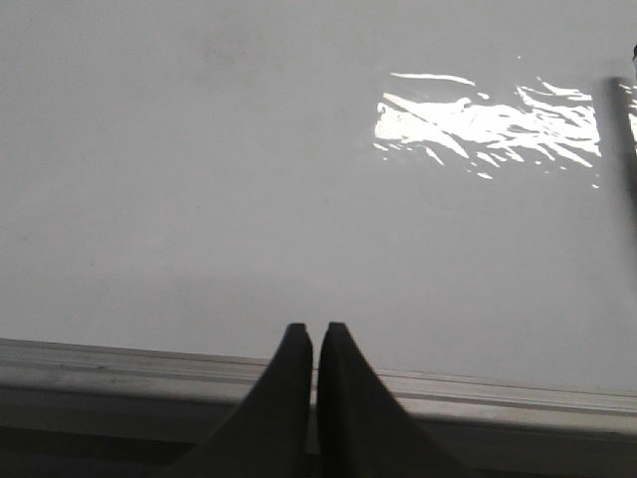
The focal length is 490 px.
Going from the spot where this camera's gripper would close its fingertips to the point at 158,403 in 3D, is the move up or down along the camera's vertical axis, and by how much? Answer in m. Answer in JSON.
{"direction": "down", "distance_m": 0.043}

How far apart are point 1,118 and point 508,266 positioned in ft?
0.838

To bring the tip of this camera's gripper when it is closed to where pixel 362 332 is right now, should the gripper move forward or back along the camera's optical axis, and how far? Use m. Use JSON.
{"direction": "forward", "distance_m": 0.105}

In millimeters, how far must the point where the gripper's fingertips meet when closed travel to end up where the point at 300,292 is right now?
110

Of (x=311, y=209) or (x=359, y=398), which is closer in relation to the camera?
(x=359, y=398)

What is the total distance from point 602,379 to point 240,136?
0.203 meters

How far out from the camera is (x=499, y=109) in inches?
10.49

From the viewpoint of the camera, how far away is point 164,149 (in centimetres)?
24.7

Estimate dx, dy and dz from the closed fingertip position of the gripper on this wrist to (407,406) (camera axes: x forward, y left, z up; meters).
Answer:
(0.090, -0.037, -0.045)

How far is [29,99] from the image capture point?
0.247 metres

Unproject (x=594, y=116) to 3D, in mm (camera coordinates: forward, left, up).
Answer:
(267, -148, 55)

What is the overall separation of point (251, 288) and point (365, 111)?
0.111 m

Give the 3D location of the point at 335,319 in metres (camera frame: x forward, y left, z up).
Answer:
(0.223, -0.008, -0.045)

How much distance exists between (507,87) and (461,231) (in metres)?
0.092

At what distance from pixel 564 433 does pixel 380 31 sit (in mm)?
213

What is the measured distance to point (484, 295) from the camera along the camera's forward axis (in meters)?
0.227

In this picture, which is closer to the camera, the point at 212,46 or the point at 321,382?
the point at 321,382

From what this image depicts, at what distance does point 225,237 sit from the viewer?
23.3 centimetres

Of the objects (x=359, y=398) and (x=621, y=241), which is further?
(x=621, y=241)

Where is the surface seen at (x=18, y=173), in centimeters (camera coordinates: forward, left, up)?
(23.7, 14.4, 2.2)

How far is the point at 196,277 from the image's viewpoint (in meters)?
0.227

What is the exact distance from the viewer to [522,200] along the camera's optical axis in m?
0.243

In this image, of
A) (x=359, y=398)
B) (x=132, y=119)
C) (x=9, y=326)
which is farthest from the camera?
(x=132, y=119)

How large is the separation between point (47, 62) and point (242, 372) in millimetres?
185

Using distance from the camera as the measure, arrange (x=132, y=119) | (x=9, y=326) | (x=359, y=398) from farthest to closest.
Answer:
1. (x=132, y=119)
2. (x=9, y=326)
3. (x=359, y=398)

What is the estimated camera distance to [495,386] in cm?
21.7

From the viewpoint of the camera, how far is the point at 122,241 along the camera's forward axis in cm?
23.1
